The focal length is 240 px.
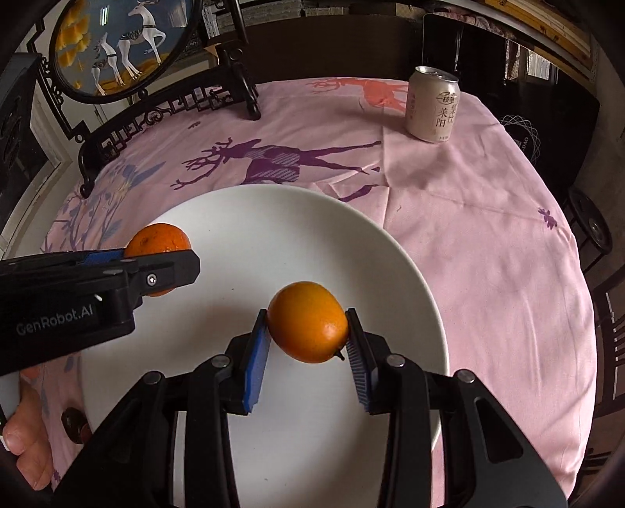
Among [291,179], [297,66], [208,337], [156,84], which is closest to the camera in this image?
[208,337]

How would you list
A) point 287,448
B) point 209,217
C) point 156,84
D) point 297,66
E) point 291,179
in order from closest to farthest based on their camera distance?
1. point 287,448
2. point 209,217
3. point 291,179
4. point 297,66
5. point 156,84

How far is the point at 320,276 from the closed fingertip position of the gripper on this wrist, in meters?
0.038

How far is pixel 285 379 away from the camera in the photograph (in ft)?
0.426

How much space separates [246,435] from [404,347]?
108 millimetres

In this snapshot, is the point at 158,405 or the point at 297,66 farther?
the point at 297,66

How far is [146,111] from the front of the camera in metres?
0.302

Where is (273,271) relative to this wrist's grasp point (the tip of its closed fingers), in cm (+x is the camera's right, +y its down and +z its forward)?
(-2.6, -2.5, 3.8)

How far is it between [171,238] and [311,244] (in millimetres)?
92

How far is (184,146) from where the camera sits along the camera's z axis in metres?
0.304

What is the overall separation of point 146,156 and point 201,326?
340 mm

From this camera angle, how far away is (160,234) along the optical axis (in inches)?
4.53

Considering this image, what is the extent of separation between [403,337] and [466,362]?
57 mm

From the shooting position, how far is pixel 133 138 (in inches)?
14.73

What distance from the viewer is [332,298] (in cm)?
11.3

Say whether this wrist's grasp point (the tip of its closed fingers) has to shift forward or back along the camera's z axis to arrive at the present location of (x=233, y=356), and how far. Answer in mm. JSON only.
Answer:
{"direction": "back", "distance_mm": 48}

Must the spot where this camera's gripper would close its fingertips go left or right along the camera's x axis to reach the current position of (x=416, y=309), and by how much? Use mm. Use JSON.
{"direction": "right", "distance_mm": 57}

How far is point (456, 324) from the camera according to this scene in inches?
5.38

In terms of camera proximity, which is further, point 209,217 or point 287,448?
point 209,217

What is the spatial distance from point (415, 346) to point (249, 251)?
12.9 cm

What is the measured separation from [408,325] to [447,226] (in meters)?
0.101

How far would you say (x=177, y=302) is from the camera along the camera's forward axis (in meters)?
0.163

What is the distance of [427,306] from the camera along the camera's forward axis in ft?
0.382

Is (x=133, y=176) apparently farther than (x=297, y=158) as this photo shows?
Yes

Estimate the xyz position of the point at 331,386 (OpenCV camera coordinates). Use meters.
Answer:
(0.013, 0.076, 0.125)

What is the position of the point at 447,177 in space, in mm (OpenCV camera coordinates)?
(135, -77, 200)

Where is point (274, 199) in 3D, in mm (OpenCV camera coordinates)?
(-26, -41, 173)
